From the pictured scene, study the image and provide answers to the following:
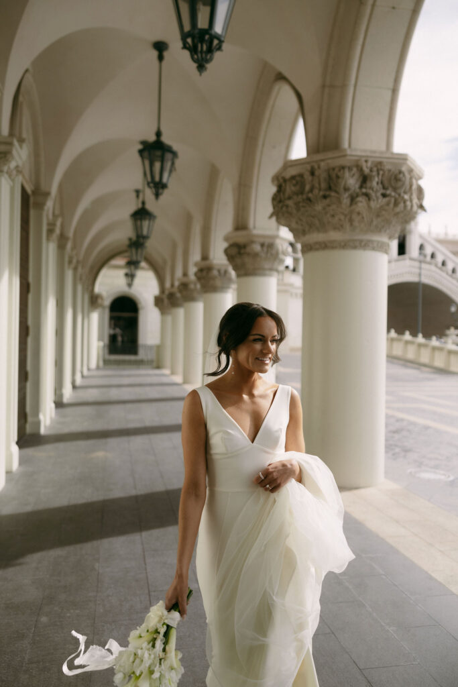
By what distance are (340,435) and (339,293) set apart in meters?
1.47

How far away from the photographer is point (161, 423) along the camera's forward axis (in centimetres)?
1026

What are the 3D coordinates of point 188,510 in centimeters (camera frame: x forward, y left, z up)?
(200, 14, -59)

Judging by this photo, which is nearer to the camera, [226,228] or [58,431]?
[58,431]

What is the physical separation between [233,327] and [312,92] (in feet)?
16.0

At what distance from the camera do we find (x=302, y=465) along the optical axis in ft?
6.95

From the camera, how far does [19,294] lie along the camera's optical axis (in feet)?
23.2

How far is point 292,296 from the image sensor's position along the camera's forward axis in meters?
44.8

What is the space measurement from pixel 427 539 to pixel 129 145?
10726 millimetres

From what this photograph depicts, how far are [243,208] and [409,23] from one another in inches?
167

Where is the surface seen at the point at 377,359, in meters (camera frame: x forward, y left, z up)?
(5.95, -1.55, -0.16)

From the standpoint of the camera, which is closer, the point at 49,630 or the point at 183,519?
the point at 183,519

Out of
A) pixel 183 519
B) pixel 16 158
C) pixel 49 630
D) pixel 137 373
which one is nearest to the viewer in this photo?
pixel 183 519

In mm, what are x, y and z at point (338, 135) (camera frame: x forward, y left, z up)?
(5770, -1116, 2107)

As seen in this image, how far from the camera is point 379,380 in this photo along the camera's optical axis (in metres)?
5.97

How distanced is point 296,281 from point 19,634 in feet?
143

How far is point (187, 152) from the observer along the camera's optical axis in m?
12.4

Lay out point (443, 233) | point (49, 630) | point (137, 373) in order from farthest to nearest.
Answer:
point (443, 233)
point (137, 373)
point (49, 630)

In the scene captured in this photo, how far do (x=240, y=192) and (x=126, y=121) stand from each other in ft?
8.49

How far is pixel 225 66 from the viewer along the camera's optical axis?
8242mm

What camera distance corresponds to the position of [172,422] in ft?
34.2

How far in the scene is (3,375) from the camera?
573 cm

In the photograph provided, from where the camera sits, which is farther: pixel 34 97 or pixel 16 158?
pixel 34 97
